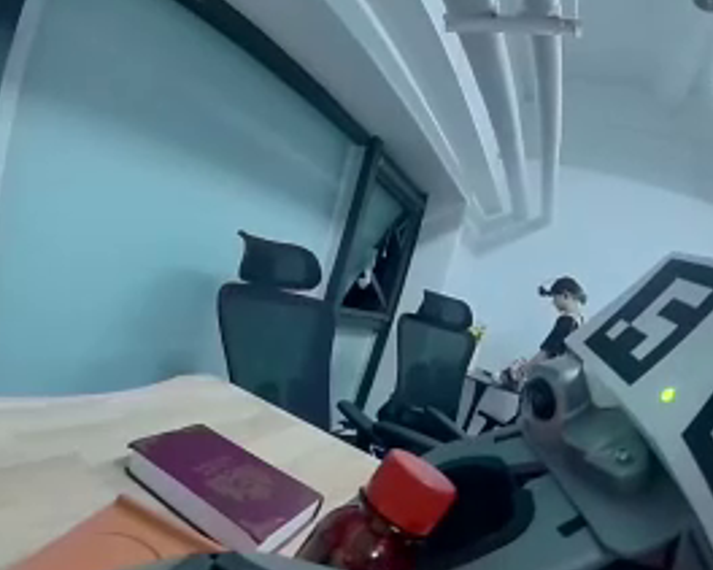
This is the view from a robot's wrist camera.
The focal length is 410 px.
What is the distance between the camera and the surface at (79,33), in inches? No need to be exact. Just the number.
31
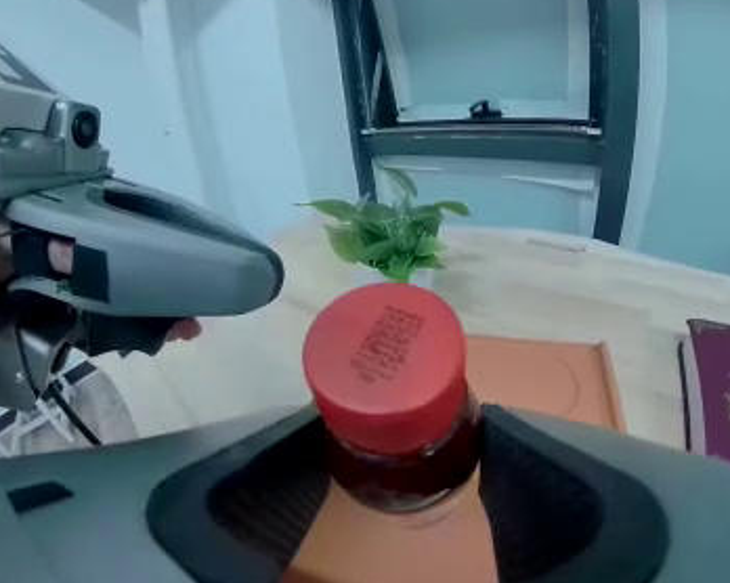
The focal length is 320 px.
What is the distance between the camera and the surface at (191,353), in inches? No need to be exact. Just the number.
19
